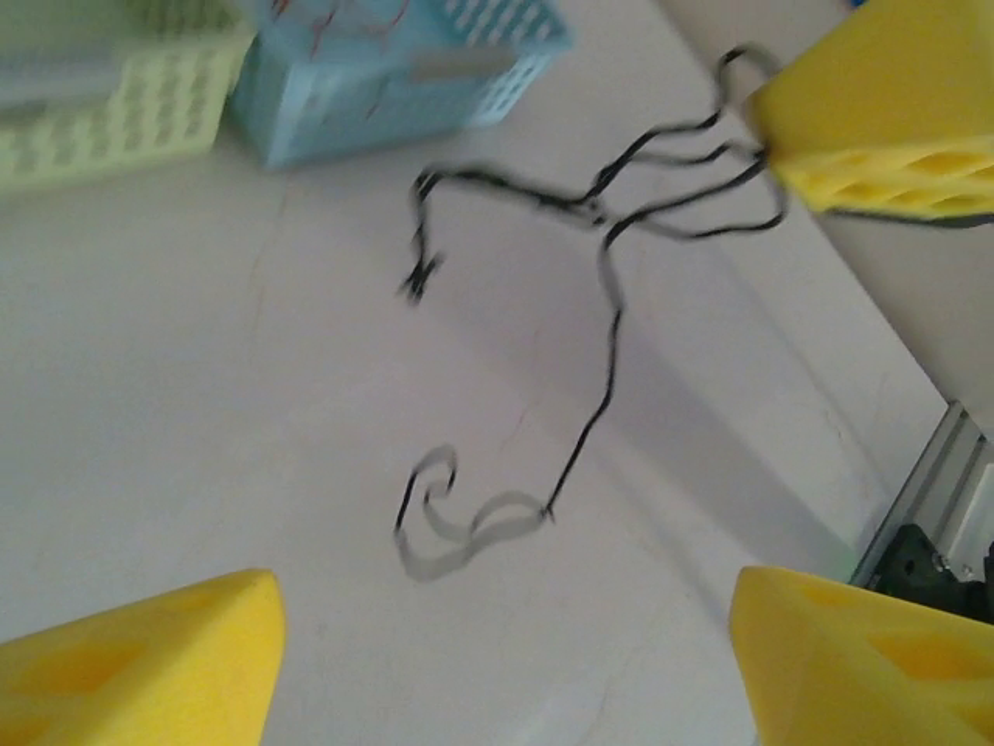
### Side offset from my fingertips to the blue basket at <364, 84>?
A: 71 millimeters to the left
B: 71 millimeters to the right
A

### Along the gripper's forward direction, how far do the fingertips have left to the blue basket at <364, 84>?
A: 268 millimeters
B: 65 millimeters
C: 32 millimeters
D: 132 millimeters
A

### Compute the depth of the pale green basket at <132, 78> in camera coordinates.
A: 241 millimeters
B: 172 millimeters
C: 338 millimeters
A

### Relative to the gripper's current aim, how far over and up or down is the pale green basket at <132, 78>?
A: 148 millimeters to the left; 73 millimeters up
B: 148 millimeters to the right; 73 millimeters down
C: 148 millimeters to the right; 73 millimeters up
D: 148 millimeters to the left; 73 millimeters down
A

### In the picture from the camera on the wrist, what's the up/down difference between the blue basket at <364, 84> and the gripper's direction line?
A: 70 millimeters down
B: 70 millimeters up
B

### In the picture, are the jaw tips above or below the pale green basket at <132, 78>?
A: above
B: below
B

